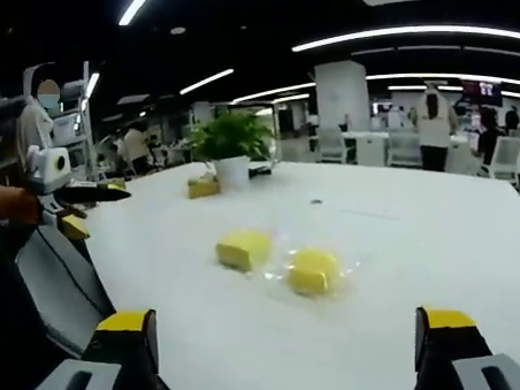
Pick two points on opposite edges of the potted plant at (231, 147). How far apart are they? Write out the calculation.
True size ≈ 25.4 cm
Edges: (213, 163), (261, 123)
Apparent size = √((261 − 213)² + (163 − 123)²) = 62 px
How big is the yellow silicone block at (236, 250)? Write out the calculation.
True size ≈ 9.9 cm
Edges: (216, 250), (269, 250)
Apparent size = 269 − 216 = 53 px
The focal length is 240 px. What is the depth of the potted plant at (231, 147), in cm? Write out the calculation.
Depth = focal length × true size / apparent size = 240 × 25.4 / 62 = 98.3 cm
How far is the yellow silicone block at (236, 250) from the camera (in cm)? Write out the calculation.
Depth = focal length × true size / apparent size = 240 × 9.9 / 53 = 44.8 cm
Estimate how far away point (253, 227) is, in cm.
59.8
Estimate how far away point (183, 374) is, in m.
0.211
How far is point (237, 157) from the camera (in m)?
0.951
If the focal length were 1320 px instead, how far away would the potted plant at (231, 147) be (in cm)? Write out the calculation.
Depth = focal length × true size / apparent size = 1320 × 25.4 / 62 = 540.8 cm
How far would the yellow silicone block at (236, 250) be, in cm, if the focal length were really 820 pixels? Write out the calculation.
Depth = focal length × true size / apparent size = 820 × 9.9 / 53 = 153.2 cm
